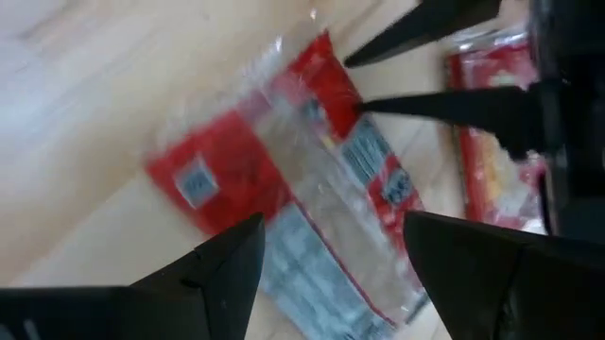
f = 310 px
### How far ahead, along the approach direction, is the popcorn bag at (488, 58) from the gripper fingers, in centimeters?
15.7 cm.

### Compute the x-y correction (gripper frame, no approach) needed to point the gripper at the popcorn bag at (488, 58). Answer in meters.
Right 0.132 m, up 0.059 m.

